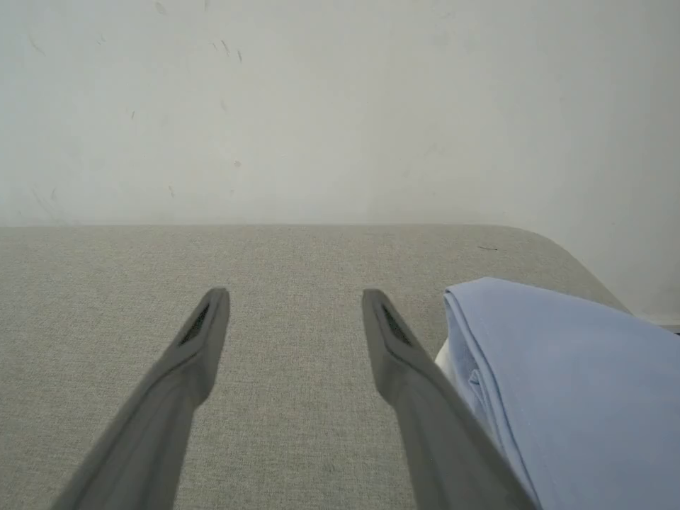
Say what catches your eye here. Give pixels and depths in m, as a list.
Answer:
- garment (590,396): 0.208 m

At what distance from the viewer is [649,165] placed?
0.58 metres

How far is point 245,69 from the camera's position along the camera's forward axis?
1.592 feet

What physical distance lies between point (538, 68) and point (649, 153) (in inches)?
9.09

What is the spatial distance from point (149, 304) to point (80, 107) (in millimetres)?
417

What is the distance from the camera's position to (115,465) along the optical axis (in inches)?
2.09

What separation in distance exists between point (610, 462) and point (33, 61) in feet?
2.51

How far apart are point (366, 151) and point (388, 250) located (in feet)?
0.72

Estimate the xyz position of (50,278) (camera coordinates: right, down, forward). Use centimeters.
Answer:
(-30.4, 2.5, 33.1)

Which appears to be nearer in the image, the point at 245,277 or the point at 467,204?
the point at 245,277

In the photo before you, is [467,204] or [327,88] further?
[467,204]

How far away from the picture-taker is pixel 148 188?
583 millimetres

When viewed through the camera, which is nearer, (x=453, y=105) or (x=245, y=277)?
(x=245, y=277)

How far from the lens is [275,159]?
1.841 ft

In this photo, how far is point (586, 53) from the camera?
0.49 metres

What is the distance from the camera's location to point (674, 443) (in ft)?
0.61

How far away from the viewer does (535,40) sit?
480mm

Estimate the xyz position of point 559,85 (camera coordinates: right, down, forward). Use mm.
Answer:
(303, -235, 511)
